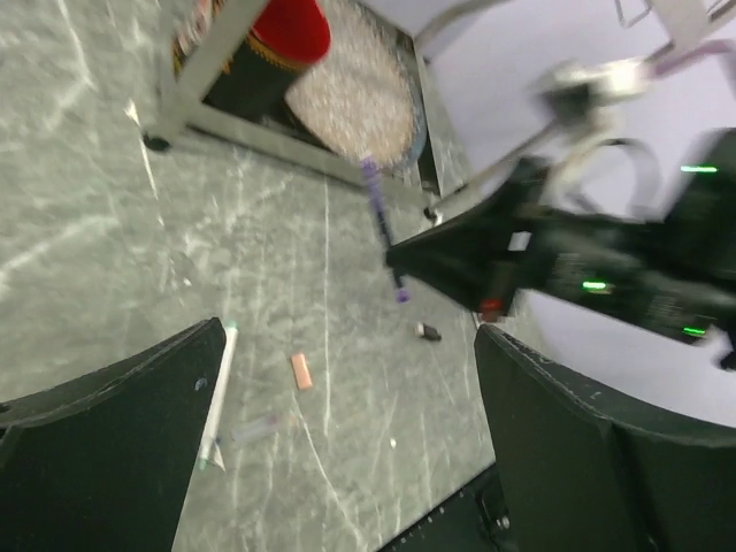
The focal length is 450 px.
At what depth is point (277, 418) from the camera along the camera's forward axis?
367mm

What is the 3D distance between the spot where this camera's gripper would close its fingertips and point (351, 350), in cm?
30.7

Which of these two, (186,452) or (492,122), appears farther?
(492,122)

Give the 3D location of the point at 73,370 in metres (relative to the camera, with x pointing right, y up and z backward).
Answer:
(-0.187, -0.058, -0.283)

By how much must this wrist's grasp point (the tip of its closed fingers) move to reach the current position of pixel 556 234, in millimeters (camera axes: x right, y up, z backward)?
(114, 43, -108)

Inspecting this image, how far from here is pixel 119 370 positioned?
9.8 centimetres

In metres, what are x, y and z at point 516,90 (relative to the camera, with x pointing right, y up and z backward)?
(0.275, 0.345, -0.817)

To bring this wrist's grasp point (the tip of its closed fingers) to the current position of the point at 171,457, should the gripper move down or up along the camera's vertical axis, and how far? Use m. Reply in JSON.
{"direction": "down", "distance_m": 0.027}

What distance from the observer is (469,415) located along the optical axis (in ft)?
1.767

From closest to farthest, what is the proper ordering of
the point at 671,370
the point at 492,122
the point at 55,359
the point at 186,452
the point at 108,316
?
the point at 186,452, the point at 55,359, the point at 108,316, the point at 671,370, the point at 492,122

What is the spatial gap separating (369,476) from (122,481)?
13.74 inches

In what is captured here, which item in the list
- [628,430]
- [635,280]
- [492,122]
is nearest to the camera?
[628,430]

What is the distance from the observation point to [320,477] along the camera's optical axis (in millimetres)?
372

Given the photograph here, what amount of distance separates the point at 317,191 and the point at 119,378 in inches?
17.18

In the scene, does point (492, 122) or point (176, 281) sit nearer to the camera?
point (176, 281)

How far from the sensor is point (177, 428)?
0.375 feet

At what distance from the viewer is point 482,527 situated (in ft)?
1.551

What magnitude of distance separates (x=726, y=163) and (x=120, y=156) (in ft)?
1.321

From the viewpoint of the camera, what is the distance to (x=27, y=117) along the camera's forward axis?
32.6 centimetres

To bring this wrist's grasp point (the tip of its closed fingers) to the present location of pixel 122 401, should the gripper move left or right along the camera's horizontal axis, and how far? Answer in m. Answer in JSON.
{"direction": "left", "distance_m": 0.043}

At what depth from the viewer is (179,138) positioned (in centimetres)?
41.1

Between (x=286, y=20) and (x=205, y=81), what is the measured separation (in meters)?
0.118

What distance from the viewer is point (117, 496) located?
0.288 feet

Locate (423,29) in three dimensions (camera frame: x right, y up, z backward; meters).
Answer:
(0.087, 0.380, -0.680)

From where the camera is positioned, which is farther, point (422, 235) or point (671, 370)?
point (671, 370)

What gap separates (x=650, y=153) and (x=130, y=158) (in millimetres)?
709

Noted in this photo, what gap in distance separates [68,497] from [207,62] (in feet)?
1.065
